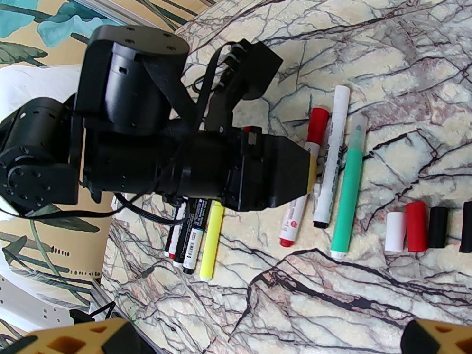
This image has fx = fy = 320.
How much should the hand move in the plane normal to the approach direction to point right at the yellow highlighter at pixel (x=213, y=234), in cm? Go 8 centimeters to the left and 17 centimeters down.
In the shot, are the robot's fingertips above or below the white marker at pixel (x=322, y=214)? The robot's fingertips appear below the white marker at pixel (x=322, y=214) in the shot.
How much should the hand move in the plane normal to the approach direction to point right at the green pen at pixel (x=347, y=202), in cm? In the gripper frame, pointing the fingers straight at the green pen at pixel (x=347, y=202) calls for a shift of 6 centimeters to the right and 7 centimeters down.
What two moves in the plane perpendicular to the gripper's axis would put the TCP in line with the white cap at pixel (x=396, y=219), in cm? The in-plane displacement from the gripper axis to the white cap at pixel (x=396, y=219) amounts to 9 centimeters to the right and 6 centimeters down.
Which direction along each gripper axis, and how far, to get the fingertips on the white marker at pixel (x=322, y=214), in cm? In the end effector's own frame, reaching the white marker at pixel (x=322, y=214) takes a move of 4 centimeters to the right, 9 centimeters down and 17 centimeters forward.
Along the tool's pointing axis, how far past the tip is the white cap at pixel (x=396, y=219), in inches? About 5 inches, forward only.
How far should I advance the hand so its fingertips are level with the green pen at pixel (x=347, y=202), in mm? Approximately 169 millimeters.
